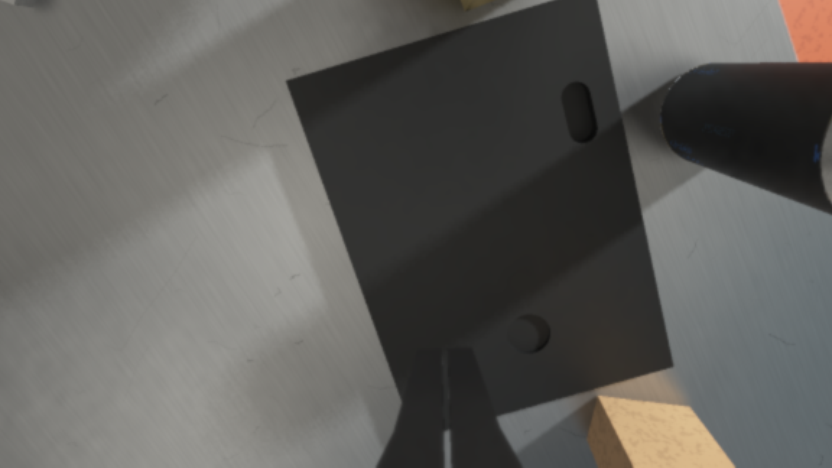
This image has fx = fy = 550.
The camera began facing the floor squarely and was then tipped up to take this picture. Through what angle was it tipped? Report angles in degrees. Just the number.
17
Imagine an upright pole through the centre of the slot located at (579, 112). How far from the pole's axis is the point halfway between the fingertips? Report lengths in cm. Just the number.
8.1
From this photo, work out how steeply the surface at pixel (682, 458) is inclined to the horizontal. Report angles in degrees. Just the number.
90
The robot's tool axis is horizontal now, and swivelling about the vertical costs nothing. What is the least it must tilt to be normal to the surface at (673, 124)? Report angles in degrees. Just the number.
0
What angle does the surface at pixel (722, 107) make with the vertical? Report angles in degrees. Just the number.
0
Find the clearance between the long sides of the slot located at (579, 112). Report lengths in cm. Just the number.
1.5
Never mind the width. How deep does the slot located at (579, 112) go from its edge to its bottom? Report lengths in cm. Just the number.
1.0
